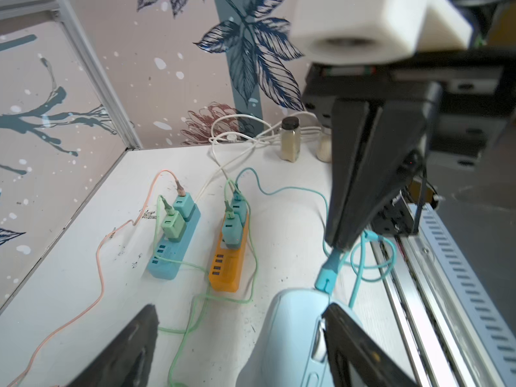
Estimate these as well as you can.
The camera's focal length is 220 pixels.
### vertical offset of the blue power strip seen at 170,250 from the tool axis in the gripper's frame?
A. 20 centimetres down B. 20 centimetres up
A.

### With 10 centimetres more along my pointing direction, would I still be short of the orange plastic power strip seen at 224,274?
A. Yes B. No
A.

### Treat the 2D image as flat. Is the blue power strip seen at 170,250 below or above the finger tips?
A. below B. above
B.

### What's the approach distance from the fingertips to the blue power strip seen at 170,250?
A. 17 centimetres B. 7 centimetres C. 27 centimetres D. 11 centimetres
C.

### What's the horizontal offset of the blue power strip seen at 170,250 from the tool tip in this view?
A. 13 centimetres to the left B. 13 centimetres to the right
A.

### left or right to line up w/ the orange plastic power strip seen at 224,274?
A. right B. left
B.

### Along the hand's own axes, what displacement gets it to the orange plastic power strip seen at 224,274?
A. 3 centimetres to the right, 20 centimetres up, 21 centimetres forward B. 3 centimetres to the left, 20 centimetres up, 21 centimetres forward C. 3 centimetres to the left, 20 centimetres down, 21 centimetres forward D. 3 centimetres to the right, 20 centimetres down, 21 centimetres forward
C.

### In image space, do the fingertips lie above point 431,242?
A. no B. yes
A.

